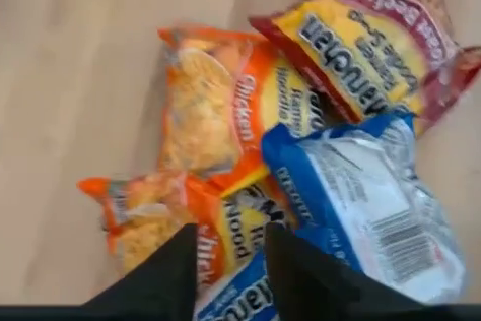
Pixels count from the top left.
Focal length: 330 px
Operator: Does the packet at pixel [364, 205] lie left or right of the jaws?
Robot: I'm going with right.
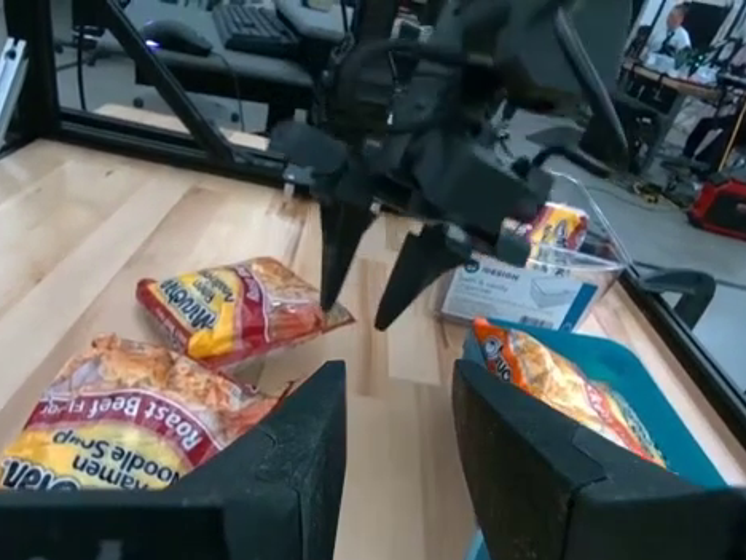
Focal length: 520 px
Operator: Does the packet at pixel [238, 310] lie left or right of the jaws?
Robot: I'm going with left.
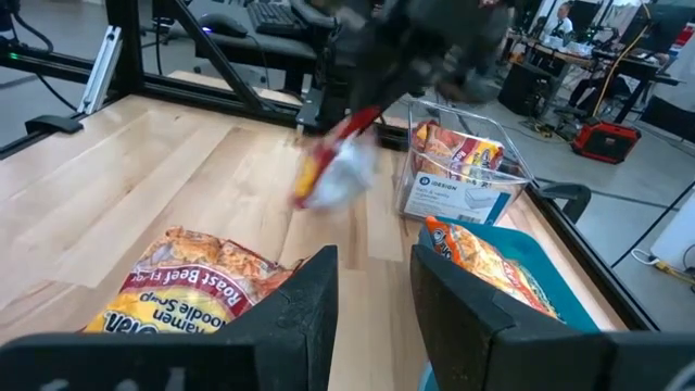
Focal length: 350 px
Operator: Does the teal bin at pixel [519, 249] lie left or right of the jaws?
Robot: I'm going with right.
